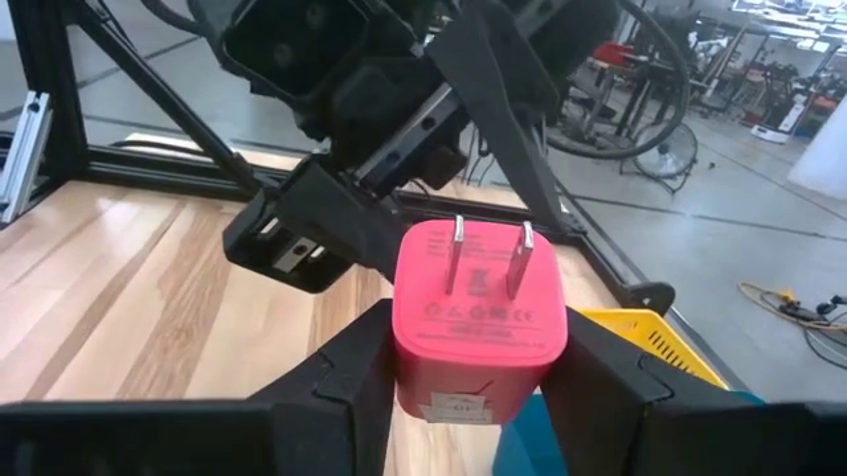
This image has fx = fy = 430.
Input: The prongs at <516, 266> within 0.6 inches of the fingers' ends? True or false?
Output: false
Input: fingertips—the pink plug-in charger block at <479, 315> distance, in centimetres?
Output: 2.4 centimetres from the fingertips.
